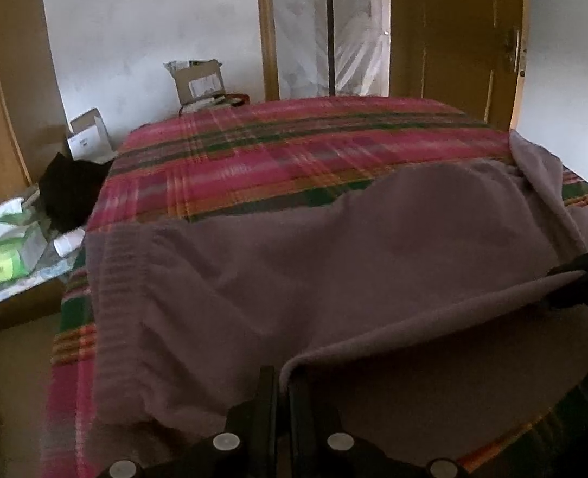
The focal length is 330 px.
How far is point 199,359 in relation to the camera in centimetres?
15.1

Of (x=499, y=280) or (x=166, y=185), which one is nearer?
(x=499, y=280)

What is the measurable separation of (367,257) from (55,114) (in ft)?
4.87

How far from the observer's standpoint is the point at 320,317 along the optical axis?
18.0 centimetres

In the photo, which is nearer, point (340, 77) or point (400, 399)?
point (400, 399)

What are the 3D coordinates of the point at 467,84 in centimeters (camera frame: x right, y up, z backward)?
(75.7, 70.8, -121.8)

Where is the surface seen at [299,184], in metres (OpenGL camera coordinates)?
(0.006, 0.058, -0.353)

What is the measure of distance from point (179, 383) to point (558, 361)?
0.23 m

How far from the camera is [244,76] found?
1424 mm

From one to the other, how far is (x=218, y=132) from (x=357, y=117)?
0.822 feet

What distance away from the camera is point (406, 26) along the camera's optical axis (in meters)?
1.54

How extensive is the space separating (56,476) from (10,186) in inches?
43.78

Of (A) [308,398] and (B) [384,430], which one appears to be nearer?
(A) [308,398]

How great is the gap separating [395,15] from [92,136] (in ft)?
5.75

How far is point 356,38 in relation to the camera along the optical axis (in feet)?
5.65

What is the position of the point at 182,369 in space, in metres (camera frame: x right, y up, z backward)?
(-0.054, -0.062, -0.145)

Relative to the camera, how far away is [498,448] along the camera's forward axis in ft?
0.40

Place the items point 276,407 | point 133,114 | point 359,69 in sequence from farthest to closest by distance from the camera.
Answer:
point 359,69 > point 133,114 > point 276,407

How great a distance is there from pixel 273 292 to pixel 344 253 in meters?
0.06

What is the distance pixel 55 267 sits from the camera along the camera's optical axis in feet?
1.53

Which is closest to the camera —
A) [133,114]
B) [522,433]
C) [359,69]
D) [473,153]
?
[522,433]

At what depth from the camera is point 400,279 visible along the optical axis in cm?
19.9

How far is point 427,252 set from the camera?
0.21 metres
